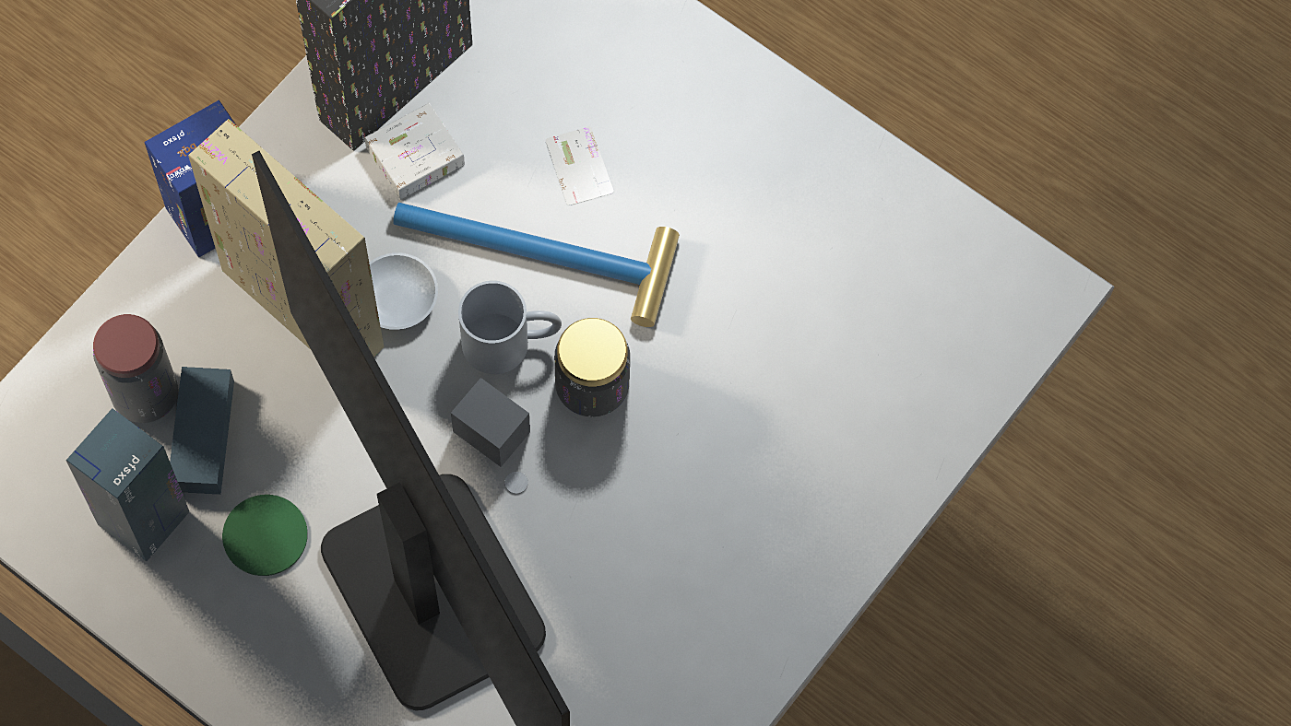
| point-to-point distance the coin @ (515, 482)–the box @ (128, 484) (m) | 0.43 |
| the box @ (128, 484) depth value (m) | 2.78 |
| camera depth of the card @ (579, 166) (m) | 3.14 |
| the coin @ (515, 482) distance from viewpoint (m) | 3.00 |
| the surface at (138, 365) camera depth (m) | 2.89 |
| the surface at (1008, 72) compared to the surface at (607, 698), nearer | surface at (607, 698) |
| estimated depth of the surface at (183, 181) (m) | 2.94 |
| further back: the surface at (137, 40) or the surface at (661, 95) | surface at (137, 40) |
